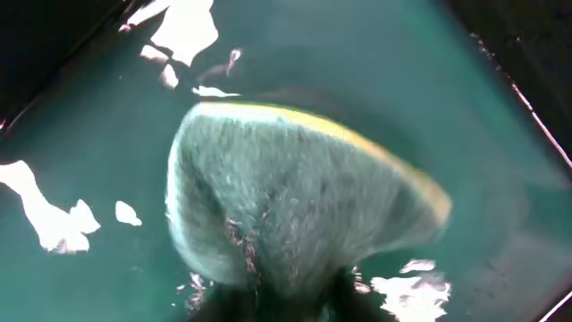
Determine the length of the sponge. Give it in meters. 0.087 m
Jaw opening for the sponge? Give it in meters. 0.053 m
